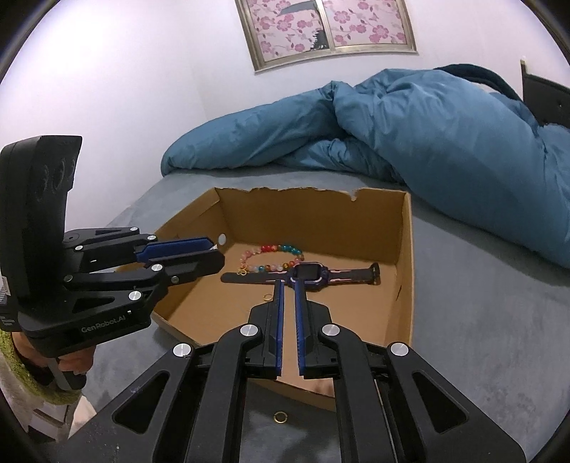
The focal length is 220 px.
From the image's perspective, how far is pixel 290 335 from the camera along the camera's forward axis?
0.760 ft

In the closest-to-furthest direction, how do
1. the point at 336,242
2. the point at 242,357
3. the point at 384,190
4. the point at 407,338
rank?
the point at 242,357 → the point at 407,338 → the point at 384,190 → the point at 336,242

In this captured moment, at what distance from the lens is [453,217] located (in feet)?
1.027

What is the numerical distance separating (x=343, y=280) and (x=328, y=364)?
0.217m

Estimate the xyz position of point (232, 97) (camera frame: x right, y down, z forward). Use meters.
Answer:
(-0.565, -1.300, 1.741)

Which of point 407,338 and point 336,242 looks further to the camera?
point 336,242

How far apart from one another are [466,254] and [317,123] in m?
0.487

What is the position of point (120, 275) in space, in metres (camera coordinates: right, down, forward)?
(-0.092, 0.022, 0.089)

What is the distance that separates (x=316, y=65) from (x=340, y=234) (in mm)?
1746

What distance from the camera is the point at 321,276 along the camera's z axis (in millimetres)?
276

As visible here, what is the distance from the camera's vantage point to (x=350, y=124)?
426 millimetres

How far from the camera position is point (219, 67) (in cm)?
154.8

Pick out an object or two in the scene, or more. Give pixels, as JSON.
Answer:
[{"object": "small gold earring", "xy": [267, 296]}, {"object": "gold ring", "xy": [280, 417]}]

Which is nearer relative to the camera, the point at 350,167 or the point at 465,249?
the point at 465,249

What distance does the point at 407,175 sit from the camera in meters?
0.341

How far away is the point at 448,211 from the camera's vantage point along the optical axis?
0.312 meters

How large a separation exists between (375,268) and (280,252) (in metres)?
0.152

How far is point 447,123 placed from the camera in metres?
0.228
